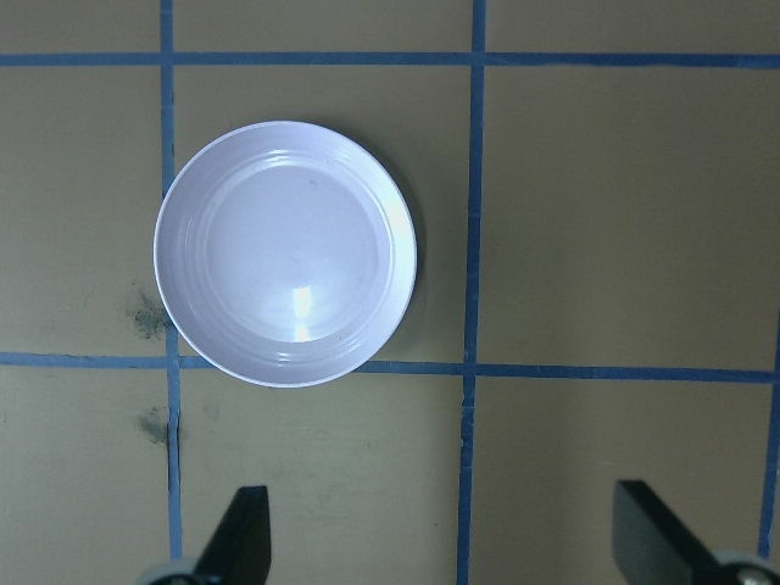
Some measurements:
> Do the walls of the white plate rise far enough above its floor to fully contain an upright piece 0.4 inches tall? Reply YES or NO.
YES
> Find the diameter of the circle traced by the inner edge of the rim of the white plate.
7.5 inches
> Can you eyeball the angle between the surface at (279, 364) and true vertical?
49°
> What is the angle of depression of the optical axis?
83°
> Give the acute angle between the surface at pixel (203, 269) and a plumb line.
68°
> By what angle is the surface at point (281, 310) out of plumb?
90°
